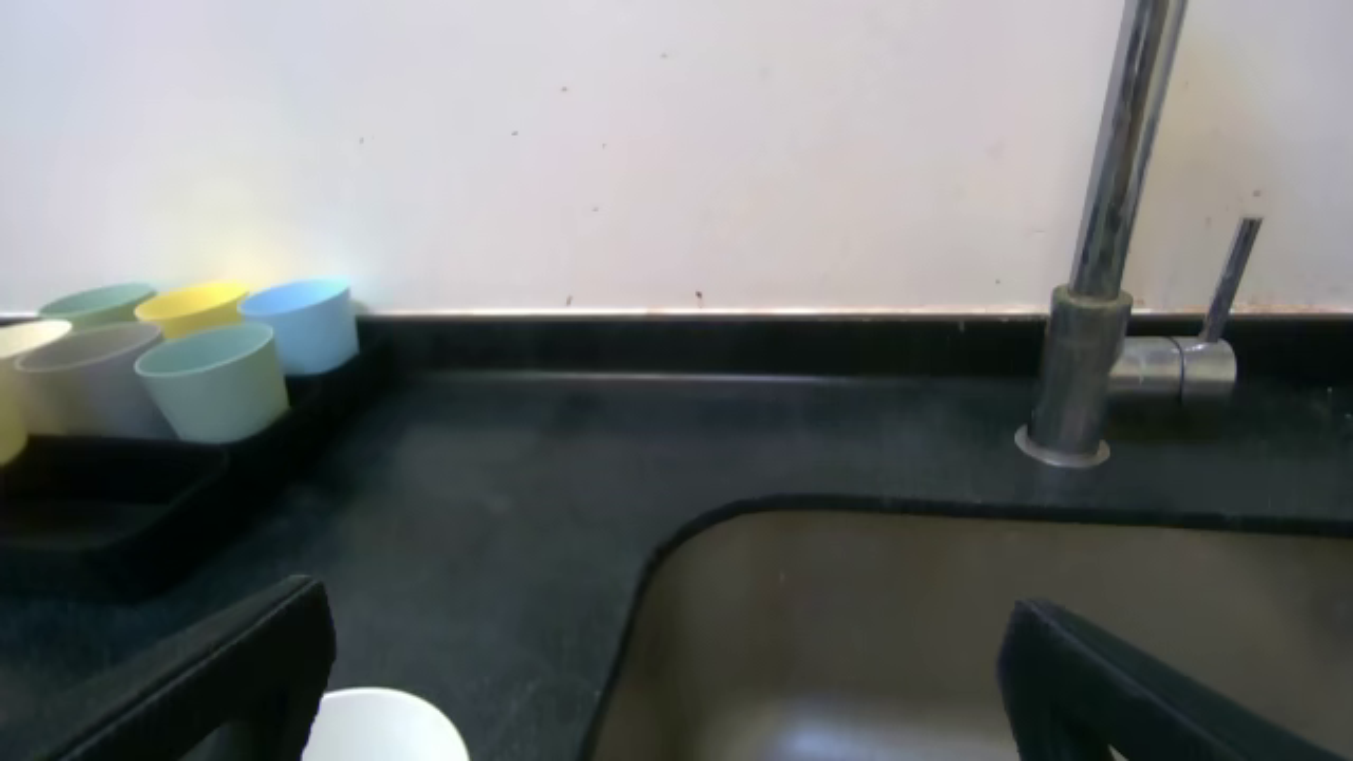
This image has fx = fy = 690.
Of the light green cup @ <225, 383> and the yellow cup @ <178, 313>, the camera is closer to the light green cup.
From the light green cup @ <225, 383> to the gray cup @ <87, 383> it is 96 mm.
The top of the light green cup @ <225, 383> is 81 mm above the countertop.
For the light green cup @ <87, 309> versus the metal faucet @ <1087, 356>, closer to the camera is the metal faucet.
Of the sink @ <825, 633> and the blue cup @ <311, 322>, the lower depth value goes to the sink.
